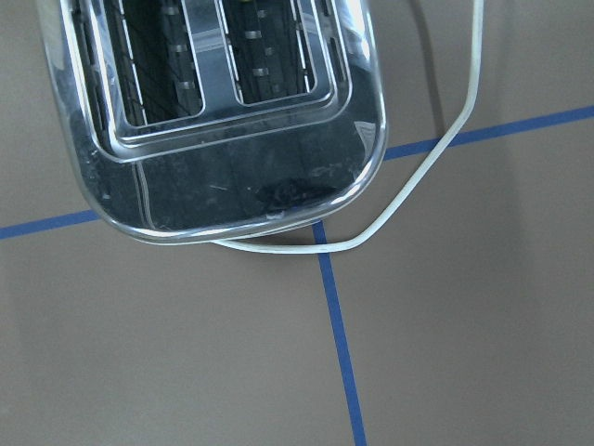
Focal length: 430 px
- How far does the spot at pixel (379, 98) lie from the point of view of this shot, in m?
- 0.202 m
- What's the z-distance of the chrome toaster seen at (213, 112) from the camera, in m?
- 0.201 m
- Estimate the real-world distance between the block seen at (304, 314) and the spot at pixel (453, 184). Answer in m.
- I don't see the block anywhere in the frame.
